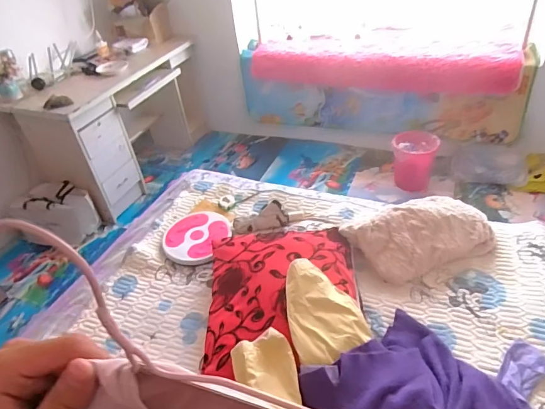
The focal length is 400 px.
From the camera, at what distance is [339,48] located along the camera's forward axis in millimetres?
2437

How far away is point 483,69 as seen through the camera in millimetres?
2103

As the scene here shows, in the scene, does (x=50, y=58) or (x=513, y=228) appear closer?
(x=513, y=228)

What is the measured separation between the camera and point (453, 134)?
232.3 cm

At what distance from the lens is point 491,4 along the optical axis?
2.197 m

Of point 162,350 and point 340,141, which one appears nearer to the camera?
point 162,350

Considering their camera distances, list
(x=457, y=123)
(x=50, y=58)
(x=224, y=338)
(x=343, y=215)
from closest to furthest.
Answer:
(x=224, y=338)
(x=343, y=215)
(x=50, y=58)
(x=457, y=123)

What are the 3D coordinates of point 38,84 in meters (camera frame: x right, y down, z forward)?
(-1.180, -0.605, 2.014)

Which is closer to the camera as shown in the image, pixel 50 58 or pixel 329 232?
pixel 329 232

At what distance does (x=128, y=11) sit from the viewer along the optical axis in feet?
7.845

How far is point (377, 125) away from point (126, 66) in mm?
1537

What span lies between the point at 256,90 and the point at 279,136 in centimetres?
37.2

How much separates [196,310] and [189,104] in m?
1.756

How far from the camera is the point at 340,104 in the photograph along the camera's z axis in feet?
8.328

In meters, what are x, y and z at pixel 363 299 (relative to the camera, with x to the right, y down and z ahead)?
(0.276, 0.288, 1.213)

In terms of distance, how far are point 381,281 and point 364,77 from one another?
59.59 inches

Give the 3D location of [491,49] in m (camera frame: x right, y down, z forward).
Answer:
(1.204, -0.852, 2.191)

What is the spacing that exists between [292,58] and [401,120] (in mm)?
769

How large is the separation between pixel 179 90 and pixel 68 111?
0.848 m

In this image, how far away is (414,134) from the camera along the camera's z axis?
2.131m

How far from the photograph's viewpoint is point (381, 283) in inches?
50.33

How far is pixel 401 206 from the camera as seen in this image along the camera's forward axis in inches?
53.01

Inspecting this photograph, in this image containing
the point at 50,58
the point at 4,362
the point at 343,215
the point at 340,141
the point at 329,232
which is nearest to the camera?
the point at 4,362
